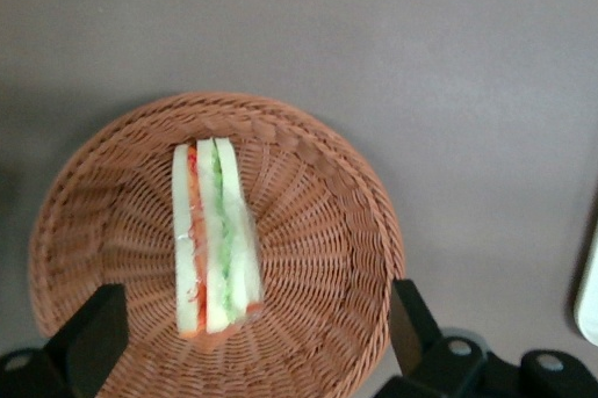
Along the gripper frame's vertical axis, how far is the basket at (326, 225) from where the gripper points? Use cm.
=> 6.2 centimeters down
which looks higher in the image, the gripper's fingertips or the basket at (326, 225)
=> the basket at (326, 225)
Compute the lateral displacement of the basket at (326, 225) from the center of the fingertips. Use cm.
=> 1.8 centimeters to the right
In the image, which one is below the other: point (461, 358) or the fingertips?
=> point (461, 358)
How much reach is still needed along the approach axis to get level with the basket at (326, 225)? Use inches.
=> approximately 8.9 inches
